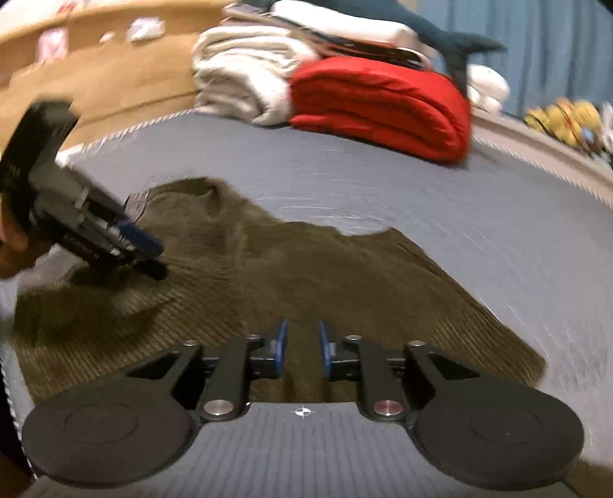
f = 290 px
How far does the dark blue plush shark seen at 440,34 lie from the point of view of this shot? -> About 66.8 centimetres.
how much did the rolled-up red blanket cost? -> can't tell from a photo
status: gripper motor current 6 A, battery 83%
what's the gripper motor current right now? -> the gripper motor current is 6 A.
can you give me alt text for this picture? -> a black gripper faces a crumpled brown cloth on a grey bed, with bedding and soft toys behind.
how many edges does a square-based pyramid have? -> eight
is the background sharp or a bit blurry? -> a bit blurry
